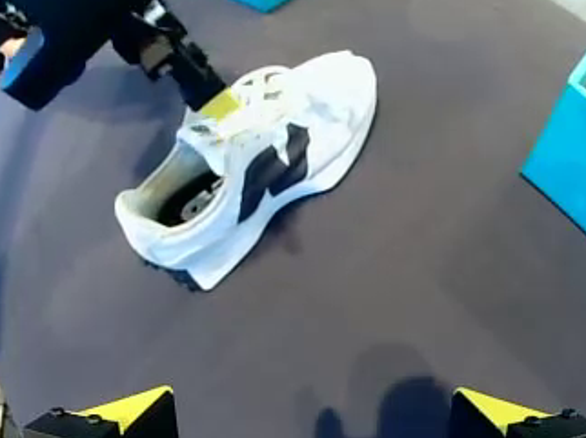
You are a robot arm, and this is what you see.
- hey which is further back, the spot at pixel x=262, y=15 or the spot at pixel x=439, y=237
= spot at pixel x=262, y=15
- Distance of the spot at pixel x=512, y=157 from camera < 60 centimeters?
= Yes
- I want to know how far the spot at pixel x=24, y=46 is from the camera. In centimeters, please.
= 16.8
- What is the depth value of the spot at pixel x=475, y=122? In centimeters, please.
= 37.0
